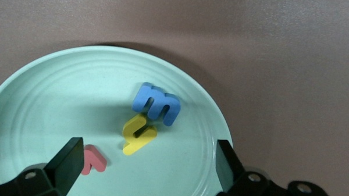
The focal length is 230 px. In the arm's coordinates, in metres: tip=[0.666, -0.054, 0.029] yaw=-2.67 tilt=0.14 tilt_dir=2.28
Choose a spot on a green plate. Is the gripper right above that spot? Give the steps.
Green plate: pixel (53, 98)
Going straight down, the gripper lands at: (151, 134)
Gap right in the image ≈ -0.078 m
Gap up in the image ≈ 0.032 m
Image right, in the arm's axes = (cos(yaw), sin(yaw)) = (cos(-2.67), sin(-2.67)) = (-0.891, -0.454)
Image up, in the arm's axes = (-sin(yaw), cos(yaw)) = (0.454, -0.891)
Move = gap right × image right + gap up × image up = -0.078 × (-0.891, -0.454) + 0.032 × (0.454, -0.891) = (0.084, 0.007) m
Goal = tip + move = (0.666, -0.054) + (0.084, 0.007) = (0.750, -0.047) m
Distance to move = √(0.084² + 0.007²) = 0.084 m
Lined up (within 0.02 m)? 0.084 ≥ 0.02, so no
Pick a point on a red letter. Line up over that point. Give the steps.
Red letter: pixel (95, 158)
Going straight down, the gripper lands at: (151, 134)
Gap right in the image ≈ -0.048 m
Gap up in the image ≈ -0.022 m
Image right, in the arm's axes = (cos(yaw), sin(yaw)) = (cos(-2.67), sin(-2.67)) = (-0.891, -0.454)
Image up, in the arm's axes = (-sin(yaw), cos(yaw)) = (0.454, -0.891)
Move = gap right × image right + gap up × image up = -0.048 × (-0.891, -0.454) + (-0.022) × (0.454, -0.891) = (0.033, 0.041) m
Goal = tip + move = (0.666, -0.054) + (0.033, 0.041) = (0.699, -0.013) m
Distance to move = √(0.033² + 0.041²) = 0.053 m
Lined up before the move (within 0.02 m)? 0.053 ≥ 0.02, so no
